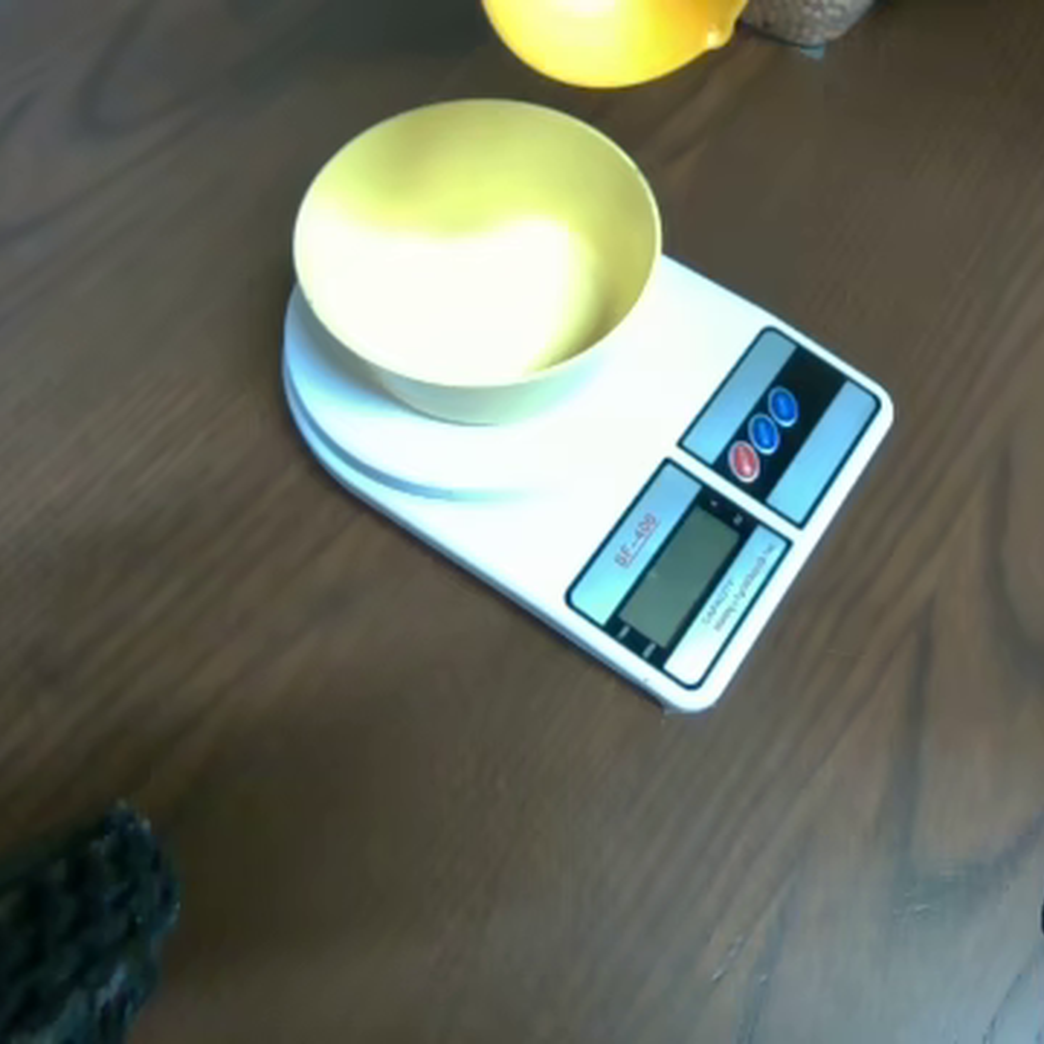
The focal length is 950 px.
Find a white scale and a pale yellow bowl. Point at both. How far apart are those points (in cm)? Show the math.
White scale: pixel (636, 508), depth ≈ 33.8 cm
Pale yellow bowl: pixel (477, 233), depth ≈ 35.8 cm
Difference across the image ≈ 12.1 cm
Depth difference = 35.8 - 33.8 = 2.0 cm
Straight-line distance = sqrt(difference across the image^2 + depth difference^2) = sqrt(12.1^2 + 2.0^2) = 12.3 cm
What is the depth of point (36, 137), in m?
0.430
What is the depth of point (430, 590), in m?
0.344
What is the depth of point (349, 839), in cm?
30.6
